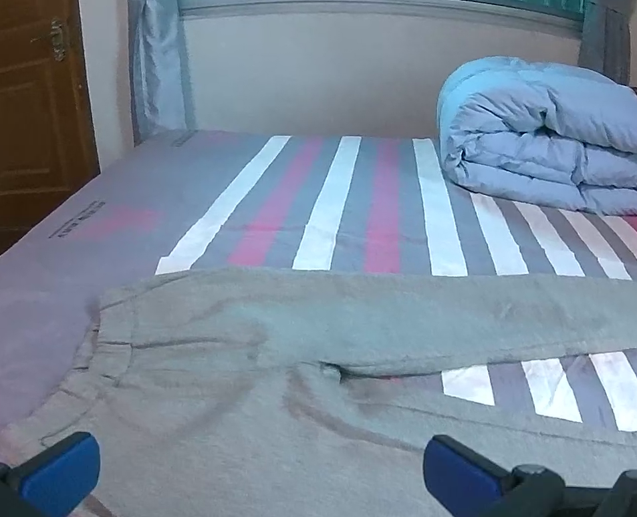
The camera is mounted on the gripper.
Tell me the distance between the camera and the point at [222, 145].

The image puts the point at [222, 145] at a depth of 135.3cm.

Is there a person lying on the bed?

No, nobody is lying on the bed.

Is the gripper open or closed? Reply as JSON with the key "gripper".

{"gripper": "open"}

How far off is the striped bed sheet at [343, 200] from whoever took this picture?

The depth of the striped bed sheet at [343, 200] is 98.0cm.

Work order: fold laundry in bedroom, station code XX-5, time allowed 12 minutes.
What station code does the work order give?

The work order gives station code XX-5.

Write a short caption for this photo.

Grey pants laid out on a striped bed

